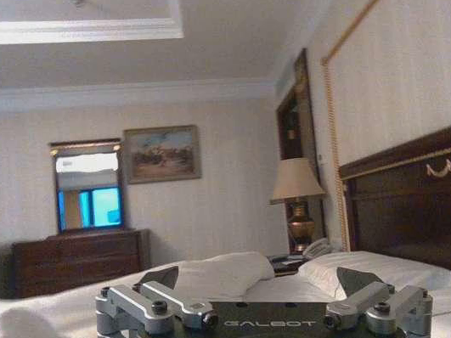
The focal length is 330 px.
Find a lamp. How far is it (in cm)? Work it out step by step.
Pixel: (295, 185)
Edges: (289, 233), (306, 158)
Size in the image = √((306 - 289)² + (233 - 158)²) = 77 px
True size ≈ 57.4 cm
Distance from the camera = focal length × true size / size in the image = 330 × 57.4 / 77 = 246.0 cm
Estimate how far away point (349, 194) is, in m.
2.01
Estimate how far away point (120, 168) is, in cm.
357.0
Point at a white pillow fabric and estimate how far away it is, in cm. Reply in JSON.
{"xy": [400, 273], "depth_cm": 121.9}
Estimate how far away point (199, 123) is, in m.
3.73
